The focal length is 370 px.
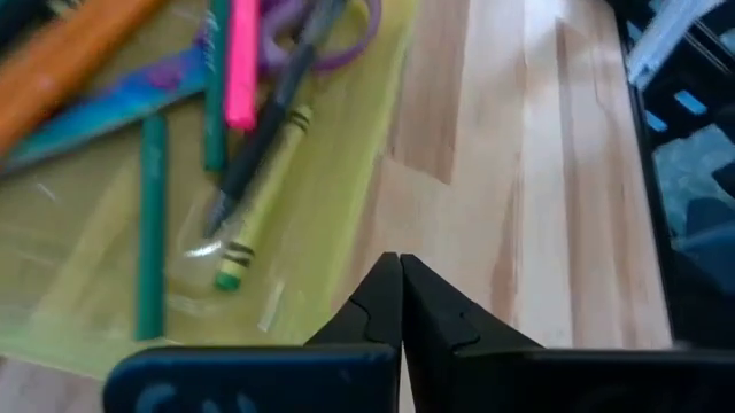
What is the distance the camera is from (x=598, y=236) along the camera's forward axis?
0.241 metres

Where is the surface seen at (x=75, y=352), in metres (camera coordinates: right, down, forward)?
(-0.083, 0.040, 0.103)

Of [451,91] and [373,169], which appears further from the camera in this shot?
[451,91]

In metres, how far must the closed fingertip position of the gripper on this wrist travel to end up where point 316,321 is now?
0.047

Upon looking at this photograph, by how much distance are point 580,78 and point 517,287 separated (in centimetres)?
21.8

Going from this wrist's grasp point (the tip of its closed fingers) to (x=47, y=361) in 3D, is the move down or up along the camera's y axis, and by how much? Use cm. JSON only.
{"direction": "down", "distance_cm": 2.2}

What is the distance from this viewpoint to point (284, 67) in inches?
6.31

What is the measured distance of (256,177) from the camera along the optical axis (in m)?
0.143

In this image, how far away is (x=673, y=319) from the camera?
248 mm

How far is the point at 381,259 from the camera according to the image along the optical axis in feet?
0.332

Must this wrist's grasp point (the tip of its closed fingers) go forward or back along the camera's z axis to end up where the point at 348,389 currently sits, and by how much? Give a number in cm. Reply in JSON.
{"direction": "back", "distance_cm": 7.4}

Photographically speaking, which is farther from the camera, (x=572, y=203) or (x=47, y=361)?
(x=572, y=203)

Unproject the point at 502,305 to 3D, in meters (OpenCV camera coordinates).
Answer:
(0.065, 0.047, 0.182)

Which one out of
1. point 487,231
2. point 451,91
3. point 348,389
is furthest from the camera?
point 451,91

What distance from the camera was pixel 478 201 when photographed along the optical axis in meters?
0.201

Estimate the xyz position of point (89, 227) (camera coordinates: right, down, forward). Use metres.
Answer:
(-0.088, 0.006, 0.115)

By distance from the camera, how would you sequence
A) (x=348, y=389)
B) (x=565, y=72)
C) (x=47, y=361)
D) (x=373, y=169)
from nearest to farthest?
(x=348, y=389) → (x=47, y=361) → (x=373, y=169) → (x=565, y=72)

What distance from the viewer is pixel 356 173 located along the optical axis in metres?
0.169

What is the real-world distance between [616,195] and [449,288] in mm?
250

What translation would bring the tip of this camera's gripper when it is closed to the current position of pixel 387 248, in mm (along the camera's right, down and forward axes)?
(-3, -2, 54)

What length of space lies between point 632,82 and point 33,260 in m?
0.450

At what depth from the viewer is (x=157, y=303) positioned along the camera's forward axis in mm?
115

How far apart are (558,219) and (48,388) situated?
0.798 feet

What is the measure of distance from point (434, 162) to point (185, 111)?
11.9cm

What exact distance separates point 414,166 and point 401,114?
31 mm

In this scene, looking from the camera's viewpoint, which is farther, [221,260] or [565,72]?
[565,72]

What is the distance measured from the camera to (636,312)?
231mm
